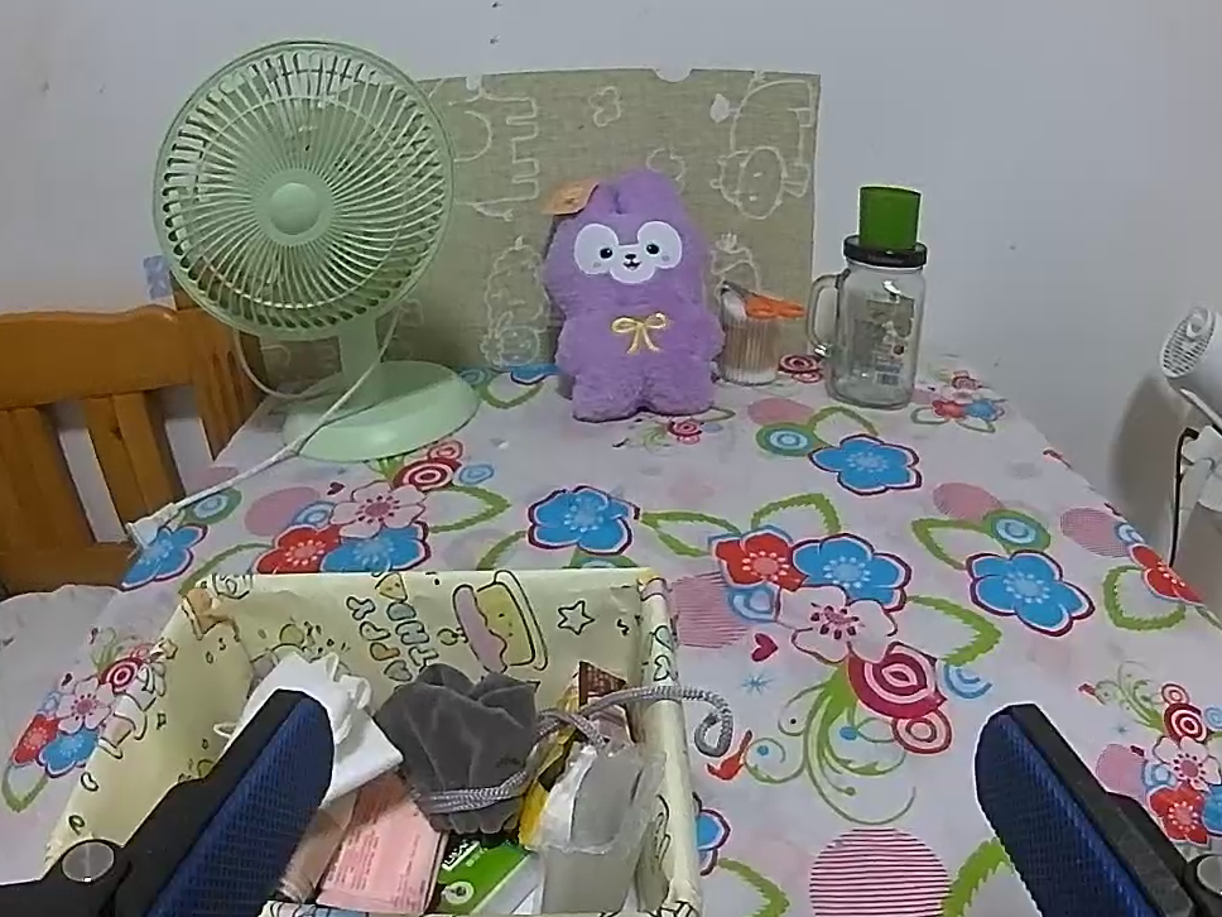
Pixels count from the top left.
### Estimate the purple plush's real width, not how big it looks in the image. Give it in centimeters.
roughly 12.7 centimetres

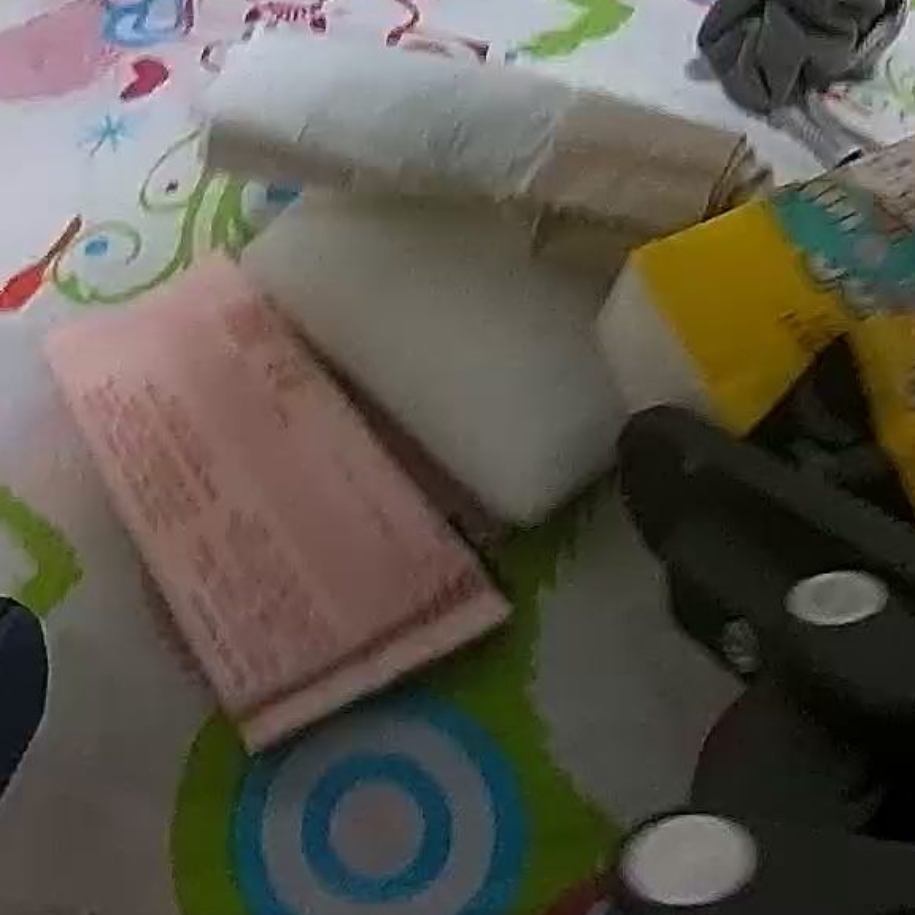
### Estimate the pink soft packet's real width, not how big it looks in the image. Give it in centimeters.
roughly 3.8 centimetres

